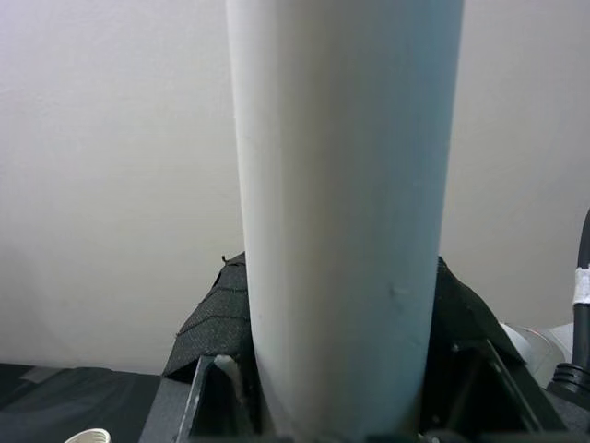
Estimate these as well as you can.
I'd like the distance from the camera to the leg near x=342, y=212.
2.3 inches
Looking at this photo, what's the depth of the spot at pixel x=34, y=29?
20.6 inches
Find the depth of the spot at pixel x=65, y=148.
22.5 inches
